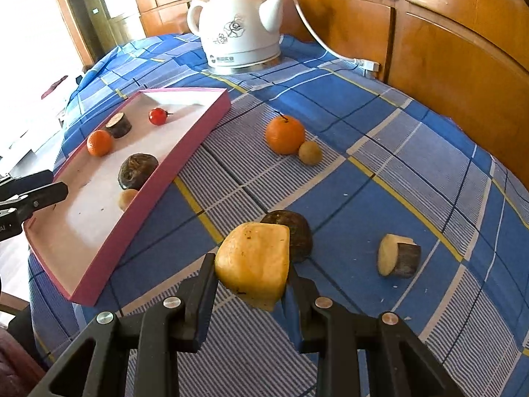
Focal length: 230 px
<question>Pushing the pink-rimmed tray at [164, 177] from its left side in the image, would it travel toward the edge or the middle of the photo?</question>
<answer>the middle</answer>
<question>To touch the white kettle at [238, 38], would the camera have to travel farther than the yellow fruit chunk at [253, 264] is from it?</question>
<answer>yes</answer>
